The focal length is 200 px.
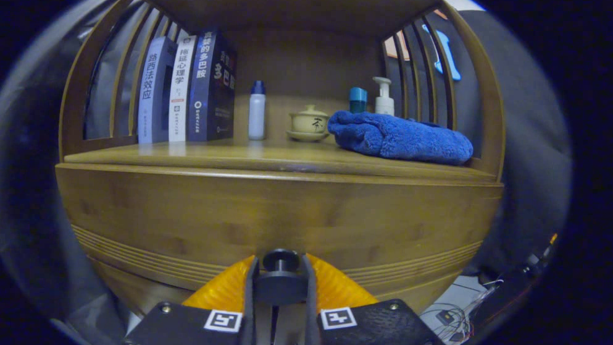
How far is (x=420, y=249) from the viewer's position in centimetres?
15.7

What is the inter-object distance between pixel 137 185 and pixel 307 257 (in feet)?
0.47

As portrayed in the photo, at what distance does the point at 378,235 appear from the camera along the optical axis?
14.4 cm

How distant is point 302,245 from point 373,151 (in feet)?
0.43

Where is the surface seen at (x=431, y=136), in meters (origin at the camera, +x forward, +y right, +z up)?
(0.195, 0.144, 0.048)

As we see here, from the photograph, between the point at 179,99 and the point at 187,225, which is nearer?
the point at 187,225

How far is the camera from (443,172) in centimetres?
15.8

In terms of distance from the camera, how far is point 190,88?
11.27 inches

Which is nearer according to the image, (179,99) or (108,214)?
(108,214)

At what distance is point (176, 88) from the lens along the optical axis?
0.907ft

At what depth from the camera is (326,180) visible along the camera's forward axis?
13.1 cm

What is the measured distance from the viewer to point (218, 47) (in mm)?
286

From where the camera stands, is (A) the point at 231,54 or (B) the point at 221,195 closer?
(B) the point at 221,195

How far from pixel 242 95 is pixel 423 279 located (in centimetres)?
52.6

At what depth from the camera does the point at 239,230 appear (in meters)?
0.13

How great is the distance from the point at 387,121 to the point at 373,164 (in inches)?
3.00

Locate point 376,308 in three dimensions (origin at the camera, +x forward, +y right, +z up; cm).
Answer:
(6.3, 3.3, -6.5)
